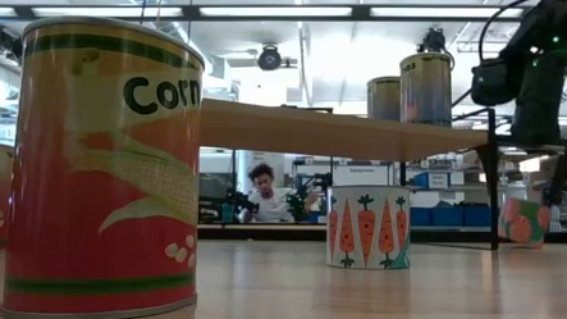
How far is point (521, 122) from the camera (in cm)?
58.7
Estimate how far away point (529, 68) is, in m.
0.595
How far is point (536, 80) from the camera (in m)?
0.582
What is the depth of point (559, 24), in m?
0.564
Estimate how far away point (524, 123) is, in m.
0.583
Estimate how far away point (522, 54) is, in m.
0.614
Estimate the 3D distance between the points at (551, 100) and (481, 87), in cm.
11.5
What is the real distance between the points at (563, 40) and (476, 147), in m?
0.189
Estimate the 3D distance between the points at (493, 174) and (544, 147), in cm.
7.8
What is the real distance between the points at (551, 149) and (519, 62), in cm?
14.2
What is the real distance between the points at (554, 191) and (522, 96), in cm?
14.0
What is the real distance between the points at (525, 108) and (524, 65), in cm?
6.8
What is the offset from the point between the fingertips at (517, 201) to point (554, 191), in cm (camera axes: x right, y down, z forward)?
3.1, -1.6, -3.8
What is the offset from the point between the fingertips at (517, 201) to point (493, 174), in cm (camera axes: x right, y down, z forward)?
-2.2, -3.9, 3.0
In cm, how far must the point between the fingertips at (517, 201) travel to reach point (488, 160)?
7.1
